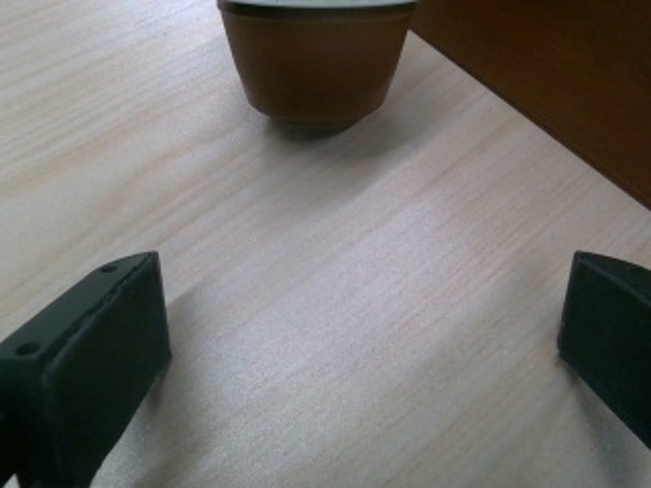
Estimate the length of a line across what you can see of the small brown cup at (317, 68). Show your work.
Physical span ≈ 4.0 cm
Endpoints: (237, 68), (395, 68)
Span in pixels = 395 − 237 = 158 px
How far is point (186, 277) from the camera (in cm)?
10.9
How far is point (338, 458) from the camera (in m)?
0.091
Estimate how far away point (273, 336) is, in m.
0.103
